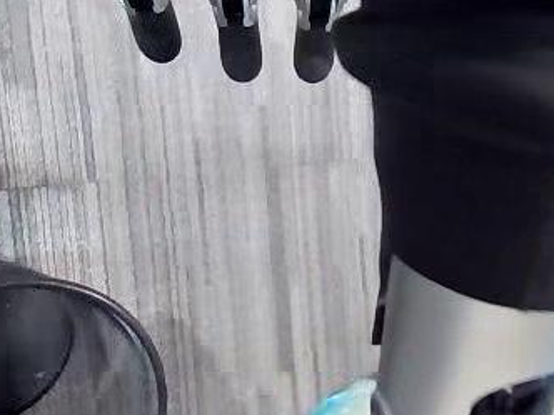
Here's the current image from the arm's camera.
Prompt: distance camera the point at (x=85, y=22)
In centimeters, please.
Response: The depth is 58.1 centimeters.

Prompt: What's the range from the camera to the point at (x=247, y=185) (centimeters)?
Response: Its depth is about 72.4 centimeters.

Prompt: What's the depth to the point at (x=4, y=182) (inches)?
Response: It's about 22.1 inches away.

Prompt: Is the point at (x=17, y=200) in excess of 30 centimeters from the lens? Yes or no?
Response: yes

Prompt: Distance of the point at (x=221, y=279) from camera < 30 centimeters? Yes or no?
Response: no

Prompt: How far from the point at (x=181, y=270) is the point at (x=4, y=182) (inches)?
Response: roughly 8.9 inches

